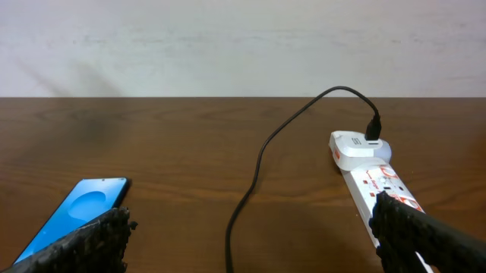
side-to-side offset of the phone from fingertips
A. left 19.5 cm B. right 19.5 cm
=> A. left 19.5 cm
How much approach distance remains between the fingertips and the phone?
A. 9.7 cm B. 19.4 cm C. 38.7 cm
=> B. 19.4 cm
